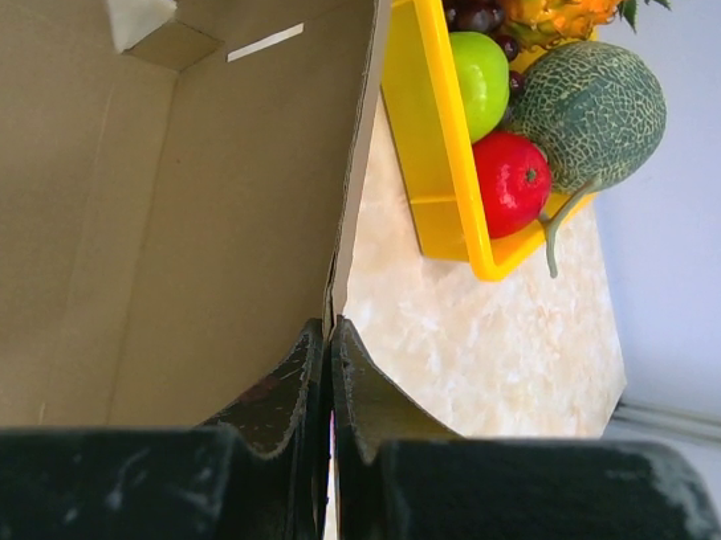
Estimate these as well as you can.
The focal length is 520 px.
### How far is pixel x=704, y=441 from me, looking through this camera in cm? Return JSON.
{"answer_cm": 68.8}

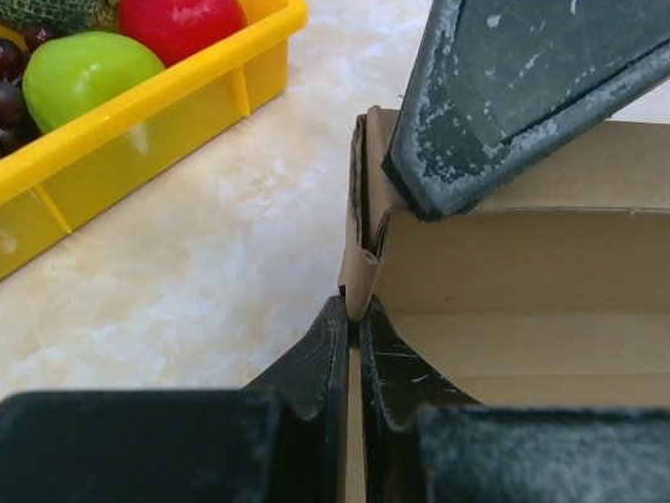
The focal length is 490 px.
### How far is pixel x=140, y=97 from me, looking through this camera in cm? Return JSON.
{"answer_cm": 23.5}

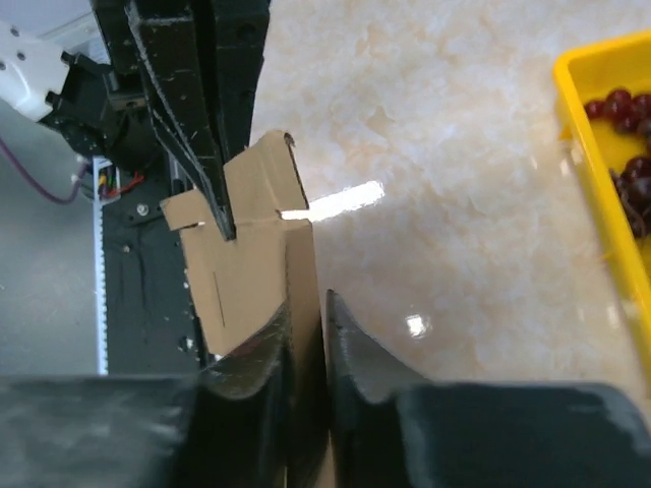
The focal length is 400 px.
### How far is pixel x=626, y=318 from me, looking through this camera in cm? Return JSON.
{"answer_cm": 34.5}

